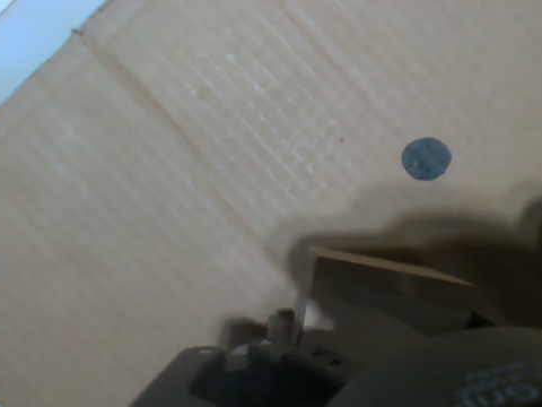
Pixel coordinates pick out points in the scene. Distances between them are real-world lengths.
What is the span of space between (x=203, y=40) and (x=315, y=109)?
6.2 cm

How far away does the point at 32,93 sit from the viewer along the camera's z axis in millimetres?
244

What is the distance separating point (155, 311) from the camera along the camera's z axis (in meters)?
0.245

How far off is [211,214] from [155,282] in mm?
42

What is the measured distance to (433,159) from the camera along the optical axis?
0.244 metres

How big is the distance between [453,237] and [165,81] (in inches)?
6.17

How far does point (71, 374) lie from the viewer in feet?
0.802

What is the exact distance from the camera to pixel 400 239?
245 mm

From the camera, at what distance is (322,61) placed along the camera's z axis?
24.3 cm

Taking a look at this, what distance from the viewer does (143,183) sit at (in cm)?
24.4

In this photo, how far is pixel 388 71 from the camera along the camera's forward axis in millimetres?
243

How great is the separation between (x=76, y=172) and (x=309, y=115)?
11.3 cm

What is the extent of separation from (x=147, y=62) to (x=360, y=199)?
0.120m

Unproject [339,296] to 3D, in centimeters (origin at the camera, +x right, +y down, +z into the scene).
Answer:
(2.4, 3.3, 18.1)

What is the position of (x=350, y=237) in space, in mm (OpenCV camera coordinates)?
(38, 17, 245)

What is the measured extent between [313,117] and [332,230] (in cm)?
5.5

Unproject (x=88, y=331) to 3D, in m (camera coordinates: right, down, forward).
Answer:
(-0.086, 0.061, 0.244)

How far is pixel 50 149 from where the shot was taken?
24.4 cm
